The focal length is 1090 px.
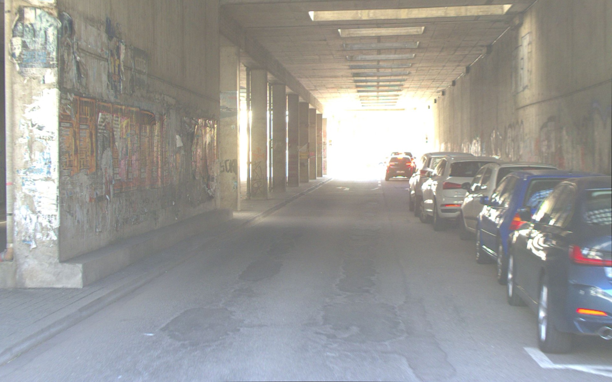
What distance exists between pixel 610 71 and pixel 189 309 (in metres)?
9.88

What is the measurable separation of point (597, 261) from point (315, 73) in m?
37.0

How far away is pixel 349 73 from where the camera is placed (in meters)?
45.2

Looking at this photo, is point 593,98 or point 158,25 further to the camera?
point 593,98

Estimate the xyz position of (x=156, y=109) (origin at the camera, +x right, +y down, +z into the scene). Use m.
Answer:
(-2.22, -1.18, 16.52)

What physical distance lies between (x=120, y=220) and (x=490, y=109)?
84.9 feet

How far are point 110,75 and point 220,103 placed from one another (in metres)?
9.52

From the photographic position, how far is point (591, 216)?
8551 millimetres

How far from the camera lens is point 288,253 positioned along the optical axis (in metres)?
17.4

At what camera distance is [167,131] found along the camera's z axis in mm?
17239

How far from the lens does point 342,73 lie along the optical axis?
4498cm

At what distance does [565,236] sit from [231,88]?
1919cm

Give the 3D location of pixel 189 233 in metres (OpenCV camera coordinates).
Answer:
(-1.88, 0.76, 17.93)

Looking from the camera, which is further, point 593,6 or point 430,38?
point 430,38

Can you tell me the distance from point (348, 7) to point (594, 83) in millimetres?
7262

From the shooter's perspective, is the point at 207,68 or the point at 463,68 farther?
the point at 463,68

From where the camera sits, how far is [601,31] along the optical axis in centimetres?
1896

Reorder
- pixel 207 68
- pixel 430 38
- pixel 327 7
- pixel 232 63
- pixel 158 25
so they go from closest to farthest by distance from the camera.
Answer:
pixel 158 25, pixel 207 68, pixel 327 7, pixel 232 63, pixel 430 38

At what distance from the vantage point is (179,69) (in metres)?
18.2

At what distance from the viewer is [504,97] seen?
3365cm

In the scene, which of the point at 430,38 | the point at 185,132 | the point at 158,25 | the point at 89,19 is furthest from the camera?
the point at 430,38

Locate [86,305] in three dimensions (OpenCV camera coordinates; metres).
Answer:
(-2.14, 1.15, 10.72)

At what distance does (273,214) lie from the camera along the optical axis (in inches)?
1085
